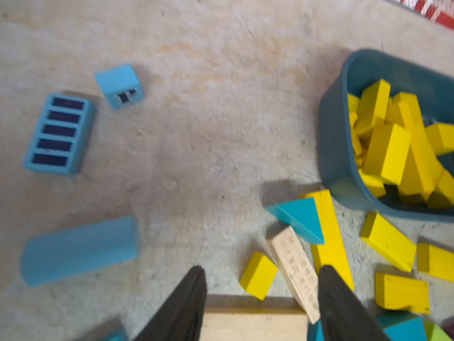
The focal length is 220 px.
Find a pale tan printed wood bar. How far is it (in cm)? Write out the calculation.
Position in the image: (295, 271)
Edges: (285, 280), (313, 266)
Size in pixels = sqrt((313 - 285)^2 + (280 - 266)^2) = 31 px
Actual size ≈ 2.8 cm
Distance from the camera = focal length * actual size / size in pixels = 220 * 2.8 / 31 = 19.9 cm
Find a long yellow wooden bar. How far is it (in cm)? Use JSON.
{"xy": [328, 230], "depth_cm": 22.1}
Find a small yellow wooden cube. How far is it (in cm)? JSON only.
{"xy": [259, 280], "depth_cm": 18.3}
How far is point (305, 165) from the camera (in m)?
0.251
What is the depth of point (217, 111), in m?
0.234
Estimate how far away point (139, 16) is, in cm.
23.5
